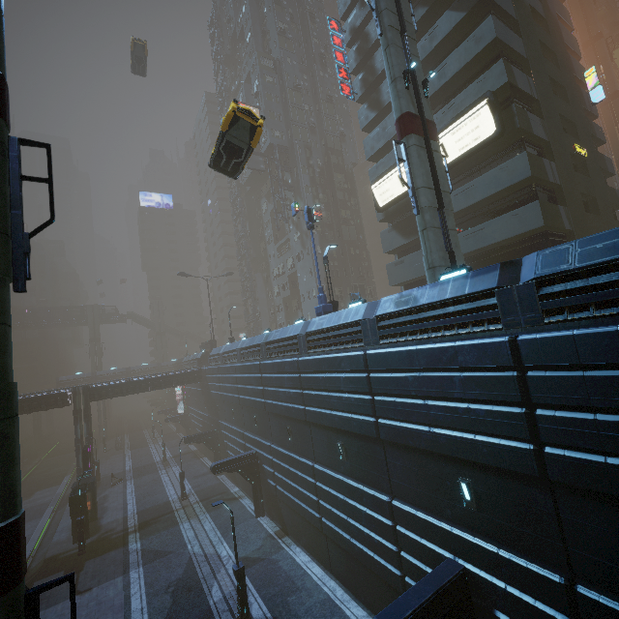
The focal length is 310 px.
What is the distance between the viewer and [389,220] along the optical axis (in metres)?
28.0

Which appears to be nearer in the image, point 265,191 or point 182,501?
point 182,501

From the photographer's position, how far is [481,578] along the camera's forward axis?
369 inches

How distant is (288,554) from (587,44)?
71.0 metres

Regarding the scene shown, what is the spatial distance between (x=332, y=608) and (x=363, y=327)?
1365 cm

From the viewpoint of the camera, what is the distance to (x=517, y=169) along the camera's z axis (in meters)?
18.1

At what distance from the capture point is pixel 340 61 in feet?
93.8

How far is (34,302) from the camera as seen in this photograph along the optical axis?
251 feet

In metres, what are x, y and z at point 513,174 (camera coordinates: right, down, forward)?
(12.09, -8.01, 18.38)

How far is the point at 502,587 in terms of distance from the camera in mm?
8844

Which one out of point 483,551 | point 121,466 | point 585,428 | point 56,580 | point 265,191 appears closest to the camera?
point 56,580

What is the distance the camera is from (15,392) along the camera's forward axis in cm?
605

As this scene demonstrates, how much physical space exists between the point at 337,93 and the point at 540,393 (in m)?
60.4

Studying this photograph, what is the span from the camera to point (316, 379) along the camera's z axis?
652 inches

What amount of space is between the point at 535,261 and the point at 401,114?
31.6ft

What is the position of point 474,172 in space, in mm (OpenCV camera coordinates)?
(11489, -9535, 21562)

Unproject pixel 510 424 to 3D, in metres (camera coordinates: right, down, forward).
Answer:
(5.43, 3.10, 8.38)

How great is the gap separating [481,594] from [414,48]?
73.3 feet

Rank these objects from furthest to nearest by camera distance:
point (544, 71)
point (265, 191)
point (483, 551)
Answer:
point (265, 191), point (544, 71), point (483, 551)

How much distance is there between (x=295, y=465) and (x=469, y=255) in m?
18.5

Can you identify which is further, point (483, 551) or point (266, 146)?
point (266, 146)

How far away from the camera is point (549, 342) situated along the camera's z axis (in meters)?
7.48

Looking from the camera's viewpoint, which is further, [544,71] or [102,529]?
[102,529]
